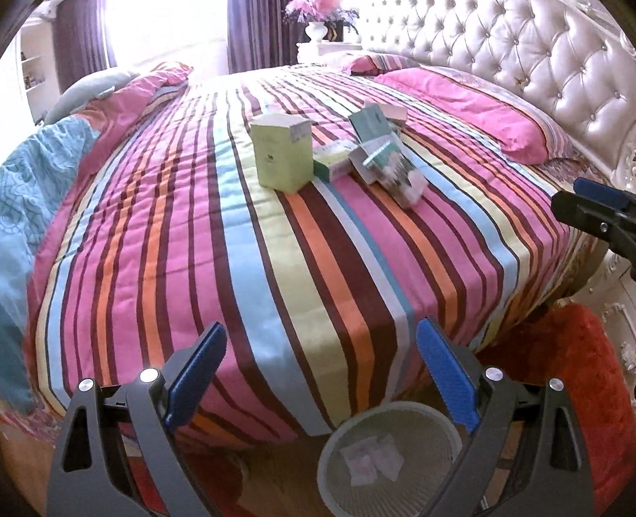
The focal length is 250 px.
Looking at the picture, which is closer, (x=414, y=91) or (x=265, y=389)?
(x=265, y=389)

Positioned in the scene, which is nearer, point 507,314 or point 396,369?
point 396,369

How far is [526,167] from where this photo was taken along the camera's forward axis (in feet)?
1.248

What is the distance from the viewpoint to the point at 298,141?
25.1cm

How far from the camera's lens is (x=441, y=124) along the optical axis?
481 millimetres

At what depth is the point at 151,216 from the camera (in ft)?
0.905

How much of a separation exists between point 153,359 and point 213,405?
0.065 metres

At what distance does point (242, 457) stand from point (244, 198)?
590 mm

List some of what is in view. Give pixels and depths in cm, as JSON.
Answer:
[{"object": "round ribbed bin", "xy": [391, 455], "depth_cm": 43.3}]

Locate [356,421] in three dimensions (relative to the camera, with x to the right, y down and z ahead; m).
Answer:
(0.062, 0.268, 0.351)

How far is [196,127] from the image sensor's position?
18.73 inches

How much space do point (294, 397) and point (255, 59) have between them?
295.5 centimetres

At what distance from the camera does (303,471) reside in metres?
0.451

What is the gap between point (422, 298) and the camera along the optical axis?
209 mm

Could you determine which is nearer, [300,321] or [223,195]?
[300,321]

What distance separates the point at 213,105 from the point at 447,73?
79.4 cm

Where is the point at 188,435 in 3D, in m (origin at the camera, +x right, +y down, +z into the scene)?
(-0.145, 0.197, 0.203)

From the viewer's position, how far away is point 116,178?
35.9 cm
